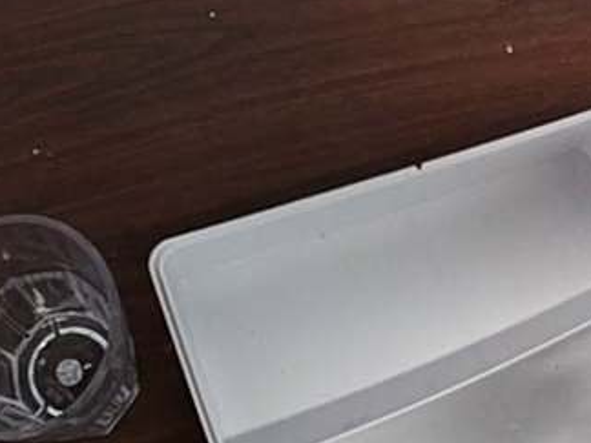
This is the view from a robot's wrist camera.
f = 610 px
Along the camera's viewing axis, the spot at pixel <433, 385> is 28.4 cm out.
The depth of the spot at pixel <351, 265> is 30.9 cm.
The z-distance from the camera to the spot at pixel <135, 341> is 28.9 cm.
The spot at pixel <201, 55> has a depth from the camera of 36.9 cm.
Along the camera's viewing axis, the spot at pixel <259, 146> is 34.1 cm out.
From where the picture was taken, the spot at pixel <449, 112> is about 36.1 cm away.
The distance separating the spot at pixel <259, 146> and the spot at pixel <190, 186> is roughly 4.6 cm.
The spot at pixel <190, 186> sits 32.7 cm from the camera.
